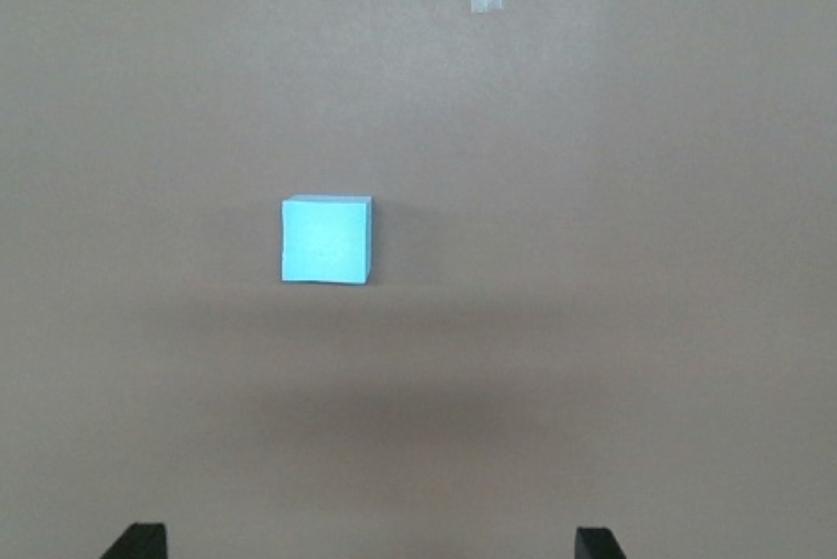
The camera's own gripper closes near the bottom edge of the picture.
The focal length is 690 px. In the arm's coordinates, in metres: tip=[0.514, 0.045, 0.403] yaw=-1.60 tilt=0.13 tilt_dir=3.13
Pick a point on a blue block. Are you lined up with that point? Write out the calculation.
Blue block: pixel (327, 231)
Spot straight below the gripper: (404, 246)
Error right in the picture ≈ -0.057 m
Error up in the picture ≈ 0.019 m
Picture right, in the arm's axes = (cos(yaw), sin(yaw)) = (cos(-1.60), sin(-1.60)) = (-0.029, -1.000)
Picture up, in the arm's axes = (-sin(yaw), cos(yaw)) = (1.000, -0.029)
Move = error right × picture right + error up × picture up = -0.057 × (-0.029, -1.000) + 0.019 × (1.000, -0.029) = (0.021, 0.056) m
Target = tip + move = (0.514, 0.045) + (0.021, 0.056) = (0.535, 0.101) m
Distance to move = √(0.021² + 0.056²) = 0.060 m
Lined up (within 0.02 m)? 0.060 ≥ 0.02, so no
